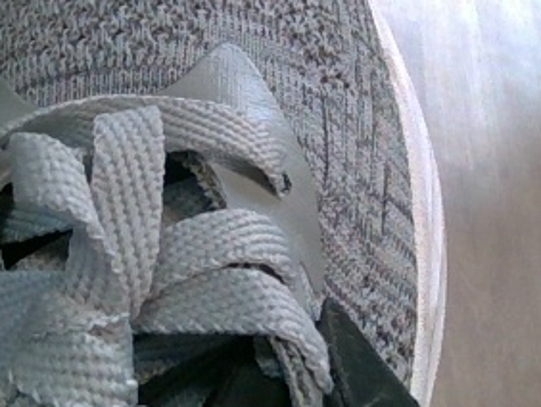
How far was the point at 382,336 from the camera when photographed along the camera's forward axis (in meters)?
0.119

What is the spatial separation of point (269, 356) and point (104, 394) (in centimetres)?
1.6

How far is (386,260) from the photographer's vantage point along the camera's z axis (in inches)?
4.87

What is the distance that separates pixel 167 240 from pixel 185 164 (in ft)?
0.047

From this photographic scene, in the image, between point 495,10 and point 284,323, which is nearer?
point 284,323

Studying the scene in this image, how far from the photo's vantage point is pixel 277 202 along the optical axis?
94 mm

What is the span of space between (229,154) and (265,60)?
4.0cm

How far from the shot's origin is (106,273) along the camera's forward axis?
0.075 meters

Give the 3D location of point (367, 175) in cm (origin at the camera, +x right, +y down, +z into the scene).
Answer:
(1.6, -0.5, 12.7)

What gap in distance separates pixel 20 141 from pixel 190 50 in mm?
45

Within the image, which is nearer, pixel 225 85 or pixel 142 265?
pixel 142 265

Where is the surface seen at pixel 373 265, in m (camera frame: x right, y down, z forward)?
(0.016, 0.010, 0.121)

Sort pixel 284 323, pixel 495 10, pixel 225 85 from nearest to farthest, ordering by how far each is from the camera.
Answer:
1. pixel 284 323
2. pixel 225 85
3. pixel 495 10

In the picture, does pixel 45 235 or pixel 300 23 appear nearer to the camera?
pixel 45 235

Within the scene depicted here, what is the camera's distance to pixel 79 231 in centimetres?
7.7

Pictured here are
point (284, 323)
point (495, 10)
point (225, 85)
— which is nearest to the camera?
point (284, 323)

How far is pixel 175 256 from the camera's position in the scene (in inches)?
3.15

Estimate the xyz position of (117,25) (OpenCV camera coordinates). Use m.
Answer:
(-0.025, -0.029, 0.123)

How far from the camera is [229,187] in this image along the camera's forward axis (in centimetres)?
8.9

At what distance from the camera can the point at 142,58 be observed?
0.120 metres

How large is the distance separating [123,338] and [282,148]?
0.128ft

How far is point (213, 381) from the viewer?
0.254 ft

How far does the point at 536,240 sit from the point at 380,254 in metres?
0.937
